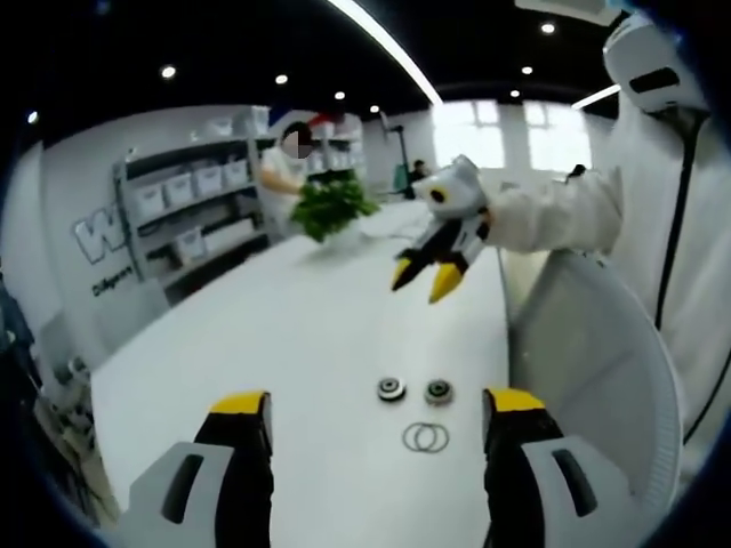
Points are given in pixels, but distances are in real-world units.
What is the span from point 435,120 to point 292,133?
4.16 meters

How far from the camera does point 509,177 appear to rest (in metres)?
4.11

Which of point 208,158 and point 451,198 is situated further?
point 208,158

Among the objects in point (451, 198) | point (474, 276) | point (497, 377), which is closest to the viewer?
point (451, 198)

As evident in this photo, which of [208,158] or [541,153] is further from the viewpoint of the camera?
[541,153]

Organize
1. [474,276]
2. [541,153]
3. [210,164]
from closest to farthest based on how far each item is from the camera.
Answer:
[474,276] → [210,164] → [541,153]

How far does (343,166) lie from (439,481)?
14.231 ft

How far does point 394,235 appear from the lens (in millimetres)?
1095

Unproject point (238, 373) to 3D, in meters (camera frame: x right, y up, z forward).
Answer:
(-0.275, -0.193, 0.419)

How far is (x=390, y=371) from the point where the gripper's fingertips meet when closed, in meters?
0.29

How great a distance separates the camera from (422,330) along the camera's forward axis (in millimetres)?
470

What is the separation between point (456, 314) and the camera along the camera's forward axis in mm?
497

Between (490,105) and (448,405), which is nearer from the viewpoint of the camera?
(448,405)

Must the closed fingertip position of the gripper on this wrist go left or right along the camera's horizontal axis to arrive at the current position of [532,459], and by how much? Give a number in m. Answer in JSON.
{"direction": "right", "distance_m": 0.046}

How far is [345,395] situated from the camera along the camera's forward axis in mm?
353

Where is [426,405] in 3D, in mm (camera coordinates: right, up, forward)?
(78, -181, 310)

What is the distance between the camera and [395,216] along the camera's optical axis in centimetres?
150.2

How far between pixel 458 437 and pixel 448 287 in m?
0.20

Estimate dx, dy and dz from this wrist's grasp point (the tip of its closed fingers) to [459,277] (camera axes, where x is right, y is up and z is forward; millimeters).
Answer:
(101, 61, 162)

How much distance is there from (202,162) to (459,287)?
2885 millimetres

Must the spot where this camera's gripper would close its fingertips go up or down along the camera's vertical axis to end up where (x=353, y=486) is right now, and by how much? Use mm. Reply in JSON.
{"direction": "down", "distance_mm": 188}

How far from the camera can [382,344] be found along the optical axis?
0.45 meters

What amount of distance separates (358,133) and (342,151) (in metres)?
0.71

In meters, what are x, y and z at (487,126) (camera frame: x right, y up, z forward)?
(2.377, 3.183, 3.869)

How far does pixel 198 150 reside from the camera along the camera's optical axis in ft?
5.45

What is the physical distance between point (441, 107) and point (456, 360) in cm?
551.6

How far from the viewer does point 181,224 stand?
197.9 centimetres
